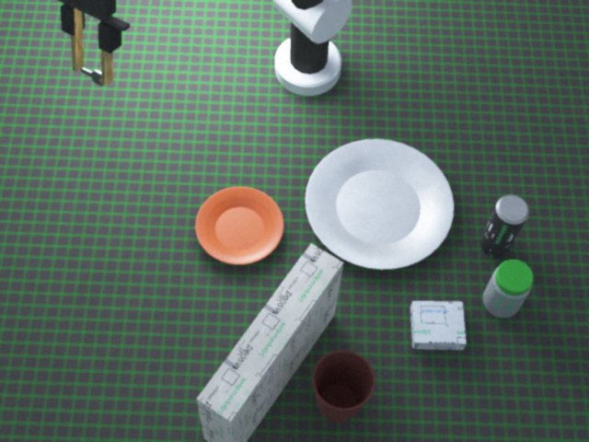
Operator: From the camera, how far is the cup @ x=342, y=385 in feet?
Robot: 5.0ft.
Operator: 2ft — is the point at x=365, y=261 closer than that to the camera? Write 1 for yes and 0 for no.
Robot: 0
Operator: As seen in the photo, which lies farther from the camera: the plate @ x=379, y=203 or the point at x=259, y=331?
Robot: The plate @ x=379, y=203.
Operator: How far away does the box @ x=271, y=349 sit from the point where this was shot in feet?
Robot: 4.4ft.
